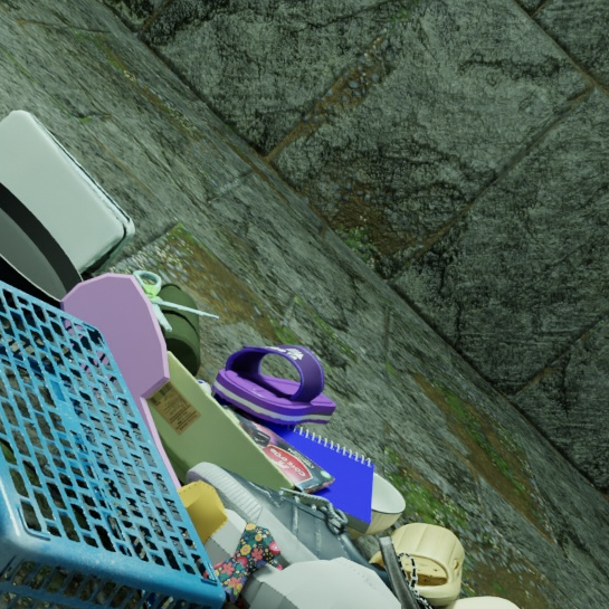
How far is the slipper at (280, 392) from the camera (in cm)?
126.6
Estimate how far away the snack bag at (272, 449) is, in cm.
111.9
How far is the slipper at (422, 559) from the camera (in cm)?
121.6
